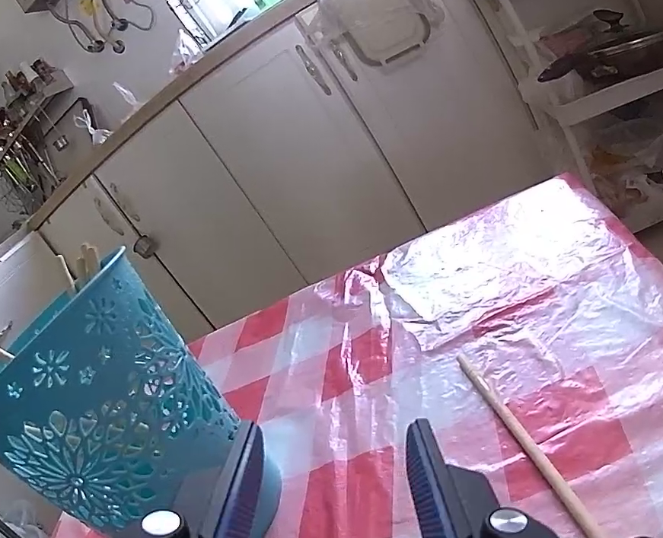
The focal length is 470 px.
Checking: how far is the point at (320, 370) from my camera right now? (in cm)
The camera is 32.6 cm from the point at (320, 370).
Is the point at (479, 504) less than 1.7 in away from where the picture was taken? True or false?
false
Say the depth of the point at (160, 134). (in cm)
About 116.7 cm from the camera.
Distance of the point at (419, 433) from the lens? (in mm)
Somewhere near 110 mm.
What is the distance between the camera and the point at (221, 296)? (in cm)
Roughly 140.3 cm.
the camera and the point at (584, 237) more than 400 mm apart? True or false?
false
